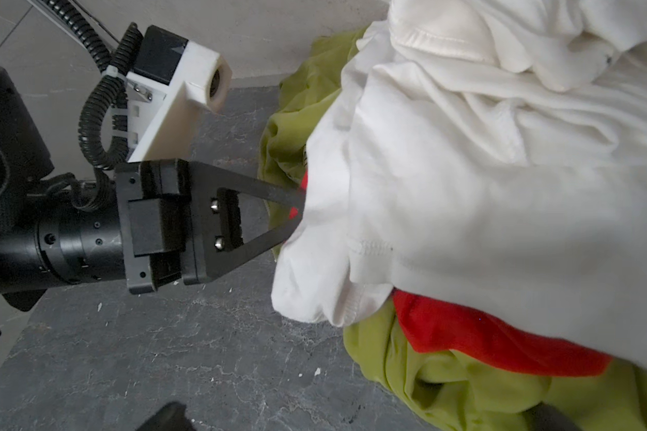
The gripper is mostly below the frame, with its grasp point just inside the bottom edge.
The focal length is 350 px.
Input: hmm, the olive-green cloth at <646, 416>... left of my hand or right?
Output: Right
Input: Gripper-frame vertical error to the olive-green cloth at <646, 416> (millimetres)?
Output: 63 mm down
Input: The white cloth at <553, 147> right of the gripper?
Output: Yes
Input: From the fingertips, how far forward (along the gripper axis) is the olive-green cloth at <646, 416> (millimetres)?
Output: ~44 mm
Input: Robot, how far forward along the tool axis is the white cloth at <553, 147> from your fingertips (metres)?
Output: ~0.072 m
